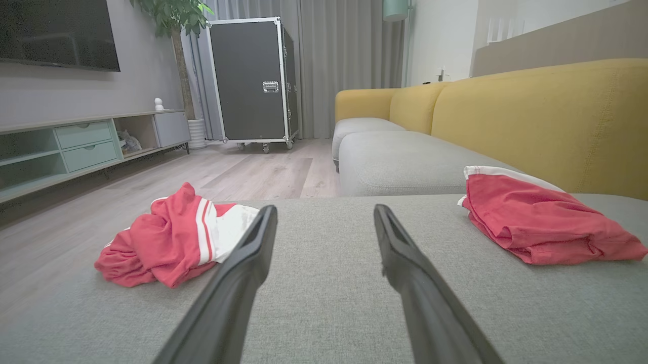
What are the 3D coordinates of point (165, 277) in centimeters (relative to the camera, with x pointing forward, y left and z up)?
(25.3, 16.5, -8.7)

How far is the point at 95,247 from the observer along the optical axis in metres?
1.041

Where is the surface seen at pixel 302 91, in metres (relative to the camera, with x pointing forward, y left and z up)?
(3.534, 0.311, 1.463)

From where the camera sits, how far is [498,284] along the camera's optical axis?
253 mm

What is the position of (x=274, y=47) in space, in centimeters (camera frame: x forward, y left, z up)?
(236.2, 47.8, 141.7)

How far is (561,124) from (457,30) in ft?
5.387

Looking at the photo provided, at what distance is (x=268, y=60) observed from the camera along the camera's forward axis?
94.58 inches

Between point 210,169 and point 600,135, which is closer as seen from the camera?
point 600,135

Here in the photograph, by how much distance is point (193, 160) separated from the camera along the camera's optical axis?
2527 mm

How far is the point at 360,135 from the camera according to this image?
1455mm

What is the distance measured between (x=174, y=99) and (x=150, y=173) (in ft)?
4.630

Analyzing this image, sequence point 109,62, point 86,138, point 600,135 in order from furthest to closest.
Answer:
point 109,62
point 86,138
point 600,135

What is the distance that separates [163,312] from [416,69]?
328.7 centimetres

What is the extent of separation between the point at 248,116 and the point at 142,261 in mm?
2557

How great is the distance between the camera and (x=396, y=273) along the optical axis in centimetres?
7.8

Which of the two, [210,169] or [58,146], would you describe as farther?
[210,169]

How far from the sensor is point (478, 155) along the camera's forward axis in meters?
0.948

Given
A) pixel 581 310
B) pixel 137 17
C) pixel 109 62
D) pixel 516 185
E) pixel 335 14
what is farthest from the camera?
pixel 335 14

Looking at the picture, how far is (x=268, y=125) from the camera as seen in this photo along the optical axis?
262.3 centimetres

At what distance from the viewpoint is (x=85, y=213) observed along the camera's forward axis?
1.356 meters

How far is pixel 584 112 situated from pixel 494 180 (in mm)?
557

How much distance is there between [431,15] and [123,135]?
3.105 m

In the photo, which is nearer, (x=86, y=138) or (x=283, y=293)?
(x=283, y=293)
